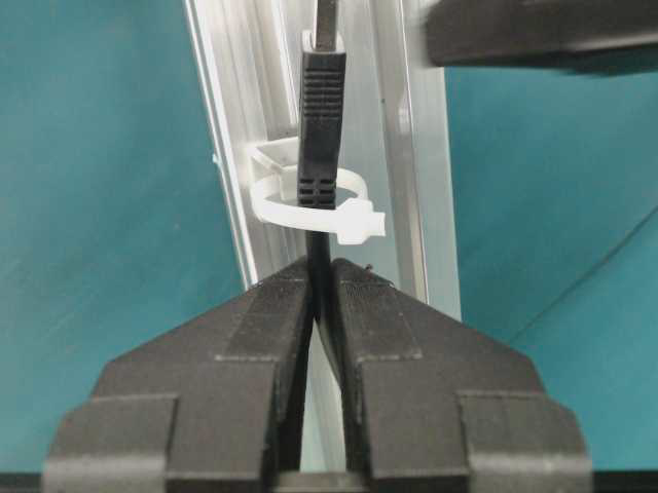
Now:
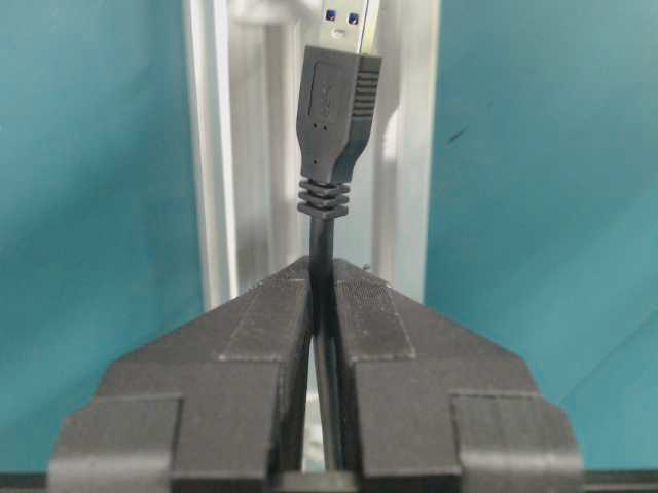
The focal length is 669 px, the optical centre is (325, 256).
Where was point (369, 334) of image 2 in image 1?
on the gripper
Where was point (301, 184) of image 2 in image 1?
moved
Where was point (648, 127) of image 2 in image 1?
out of view
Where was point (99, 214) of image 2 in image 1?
out of view
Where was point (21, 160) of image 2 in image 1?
out of view
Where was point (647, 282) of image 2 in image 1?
out of view
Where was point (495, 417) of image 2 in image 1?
on the gripper
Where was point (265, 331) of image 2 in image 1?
on the gripper
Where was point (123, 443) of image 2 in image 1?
on the gripper
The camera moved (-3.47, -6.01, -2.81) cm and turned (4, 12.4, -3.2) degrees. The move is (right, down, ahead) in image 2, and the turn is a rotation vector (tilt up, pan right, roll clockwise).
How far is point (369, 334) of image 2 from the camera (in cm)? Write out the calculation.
Same point in image 1: it moves with the camera, so can't triangulate
Depth ~ 10.5 cm
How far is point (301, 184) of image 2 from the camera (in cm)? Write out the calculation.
Same point in image 1: it moved, so can't triangulate
Depth ~ 13.6 cm
